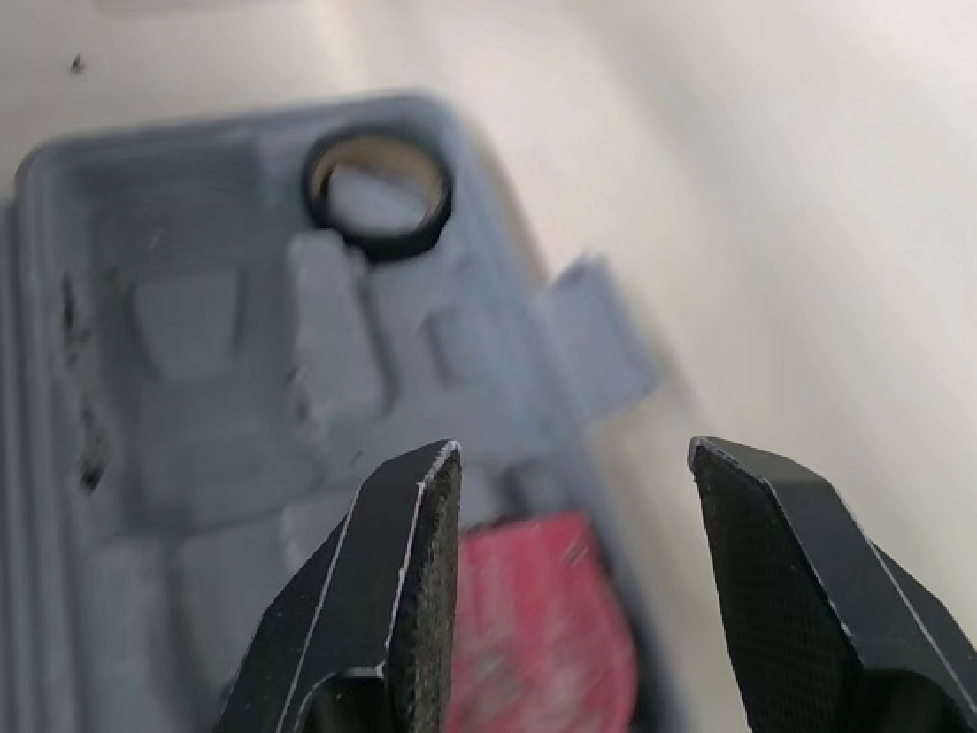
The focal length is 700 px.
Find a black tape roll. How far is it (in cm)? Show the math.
Location: (381, 151)
Edge pixels: (305, 195), (450, 195)
Size in pixels = 450 - 305 = 145 px
True size ≈ 4.0 cm
Distance = focal length × true size / size in pixels = 700 × 4.0 / 145 = 19.3 cm
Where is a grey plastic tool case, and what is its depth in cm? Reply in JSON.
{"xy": [181, 372], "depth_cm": 17.2}
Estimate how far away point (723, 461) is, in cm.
8.7
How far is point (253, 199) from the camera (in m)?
0.195
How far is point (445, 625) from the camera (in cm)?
8.1
